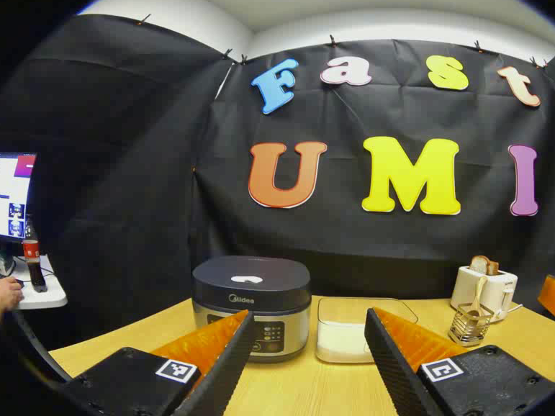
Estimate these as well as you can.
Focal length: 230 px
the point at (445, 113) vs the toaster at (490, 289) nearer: The toaster at (490, 289)
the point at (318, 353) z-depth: 31.0 cm
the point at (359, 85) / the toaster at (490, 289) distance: 88.7 cm
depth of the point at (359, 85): 72.9 cm
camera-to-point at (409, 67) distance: 61.8 cm
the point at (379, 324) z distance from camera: 10.8 cm
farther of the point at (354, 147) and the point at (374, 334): The point at (354, 147)
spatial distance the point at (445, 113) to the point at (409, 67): 27.8 cm
